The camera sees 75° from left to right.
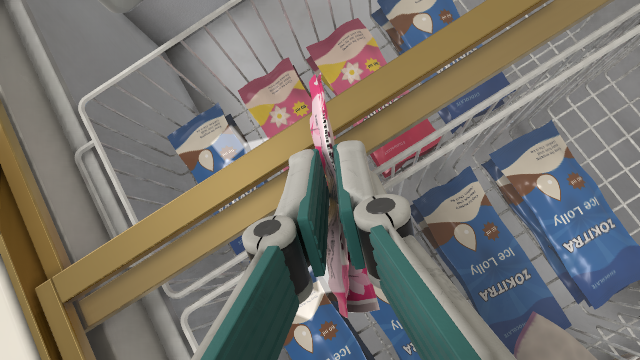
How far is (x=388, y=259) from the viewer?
106mm

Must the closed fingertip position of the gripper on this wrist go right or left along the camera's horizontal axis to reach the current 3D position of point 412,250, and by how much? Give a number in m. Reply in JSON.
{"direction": "right", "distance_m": 0.020}

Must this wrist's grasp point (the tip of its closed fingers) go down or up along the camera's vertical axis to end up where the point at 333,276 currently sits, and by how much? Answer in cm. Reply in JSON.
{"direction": "down", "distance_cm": 3.7}

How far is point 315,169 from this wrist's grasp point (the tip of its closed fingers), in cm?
1.2

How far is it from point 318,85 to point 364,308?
99 millimetres

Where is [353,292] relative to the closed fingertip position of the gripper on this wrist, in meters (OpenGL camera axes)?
(0.009, -0.045, -0.005)

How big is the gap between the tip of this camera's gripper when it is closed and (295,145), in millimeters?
102

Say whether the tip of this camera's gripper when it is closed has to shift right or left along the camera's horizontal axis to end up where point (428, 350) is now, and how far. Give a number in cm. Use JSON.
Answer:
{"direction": "right", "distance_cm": 1.9}

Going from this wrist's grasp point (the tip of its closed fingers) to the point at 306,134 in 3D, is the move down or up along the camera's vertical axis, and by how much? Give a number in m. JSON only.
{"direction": "up", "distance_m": 0.032}

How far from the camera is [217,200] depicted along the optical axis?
0.27 metres

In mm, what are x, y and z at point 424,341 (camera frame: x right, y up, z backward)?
(24, -37, -95)

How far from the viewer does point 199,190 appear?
274 millimetres

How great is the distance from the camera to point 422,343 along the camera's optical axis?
0.10m

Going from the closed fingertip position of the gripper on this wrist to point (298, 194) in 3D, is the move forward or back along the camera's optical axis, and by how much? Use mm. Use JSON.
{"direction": "back", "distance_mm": 28}

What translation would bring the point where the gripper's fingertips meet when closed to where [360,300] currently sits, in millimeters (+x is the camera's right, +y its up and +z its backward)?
(12, -48, -5)

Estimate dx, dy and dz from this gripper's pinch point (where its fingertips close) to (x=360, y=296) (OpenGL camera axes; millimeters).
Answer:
(12, -46, -4)

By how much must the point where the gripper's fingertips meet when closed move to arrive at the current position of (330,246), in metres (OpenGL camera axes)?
(0.000, -0.025, -0.003)

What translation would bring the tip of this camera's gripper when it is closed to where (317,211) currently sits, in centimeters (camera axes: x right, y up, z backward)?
(-0.6, -0.8, 2.4)
